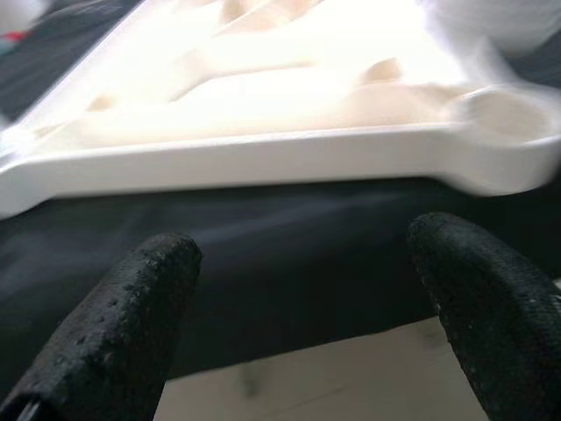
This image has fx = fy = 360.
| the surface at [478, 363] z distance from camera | 7.2 cm |
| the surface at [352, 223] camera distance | 17.8 cm |
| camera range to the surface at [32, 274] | 19.8 cm |
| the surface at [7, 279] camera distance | 20.0 cm |
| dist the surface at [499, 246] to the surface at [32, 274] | 22.5 cm |
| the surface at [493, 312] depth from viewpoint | 6.8 cm |
